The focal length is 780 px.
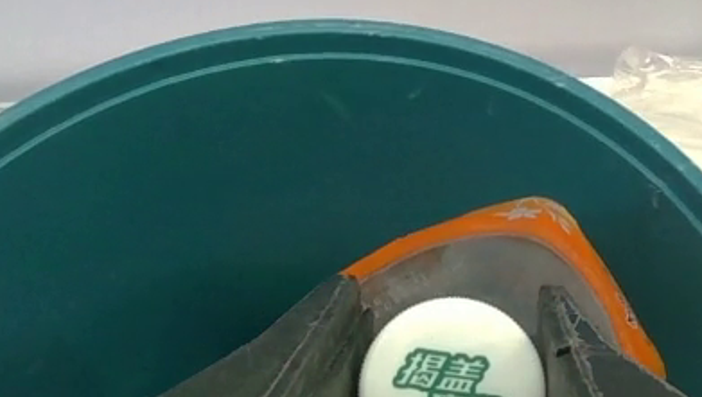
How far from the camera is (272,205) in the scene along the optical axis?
0.282 m

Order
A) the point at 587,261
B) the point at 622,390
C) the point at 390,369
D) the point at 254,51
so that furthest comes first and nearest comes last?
the point at 254,51, the point at 587,261, the point at 390,369, the point at 622,390

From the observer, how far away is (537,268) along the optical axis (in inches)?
7.04

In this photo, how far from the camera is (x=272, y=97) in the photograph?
0.248 metres

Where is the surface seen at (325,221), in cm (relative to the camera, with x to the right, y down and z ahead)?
(-0.8, 0.9, 29.0)

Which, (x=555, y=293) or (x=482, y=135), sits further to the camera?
(x=482, y=135)

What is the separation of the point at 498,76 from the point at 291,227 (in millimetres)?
104

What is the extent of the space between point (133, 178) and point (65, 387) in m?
0.079

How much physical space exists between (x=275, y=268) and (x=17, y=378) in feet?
0.311

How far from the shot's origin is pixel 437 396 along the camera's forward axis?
11.7cm

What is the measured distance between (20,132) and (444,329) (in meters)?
0.152

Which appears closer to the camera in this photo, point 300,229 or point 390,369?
point 390,369

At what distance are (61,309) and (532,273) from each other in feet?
0.523

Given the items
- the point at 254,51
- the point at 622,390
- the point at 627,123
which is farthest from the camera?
the point at 254,51

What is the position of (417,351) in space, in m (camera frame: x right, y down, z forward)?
(0.010, 0.023, 0.119)

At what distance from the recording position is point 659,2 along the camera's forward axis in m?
0.521

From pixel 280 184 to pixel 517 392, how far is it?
171 mm

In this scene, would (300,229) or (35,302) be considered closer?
(35,302)

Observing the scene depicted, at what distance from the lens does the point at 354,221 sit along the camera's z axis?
28.8 centimetres

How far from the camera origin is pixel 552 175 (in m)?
0.230

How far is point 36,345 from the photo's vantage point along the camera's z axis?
261 millimetres

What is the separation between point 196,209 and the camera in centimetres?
27.4

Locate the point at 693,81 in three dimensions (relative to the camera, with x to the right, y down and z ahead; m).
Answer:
(0.233, -0.080, 0.500)
